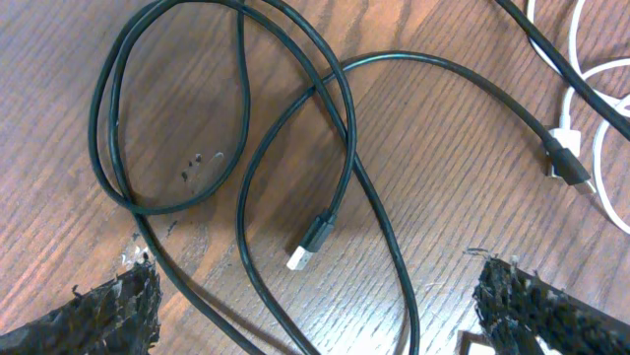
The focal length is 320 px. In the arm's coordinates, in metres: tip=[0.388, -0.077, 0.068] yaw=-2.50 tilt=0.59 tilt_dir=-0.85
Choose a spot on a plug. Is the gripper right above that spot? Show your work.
Plug: pixel (322, 226)
Going straight down, the gripper lands at: (320, 264)
Error right in the picture ≈ 0.001 m
Error up in the picture ≈ 0.020 m
Picture right, in the arm's axes = (cos(yaw), sin(yaw)) = (cos(-2.50), sin(-2.50)) = (-0.801, -0.598)
Picture up, in the arm's axes = (-sin(yaw), cos(yaw)) = (0.598, -0.801)
Move = error right * picture right + error up * picture up = 0.001 * (-0.801, -0.598) + 0.020 * (0.598, -0.801) = (0.011, -0.017) m
Goal = tip + move = (0.388, -0.077) + (0.011, -0.017) = (0.399, -0.094) m
Length of the move = sqrt(0.011^2 + (-0.017)^2) = 0.02025 m
Lined up (within 0.02 m)? 0.02025 >= 0.02, so no
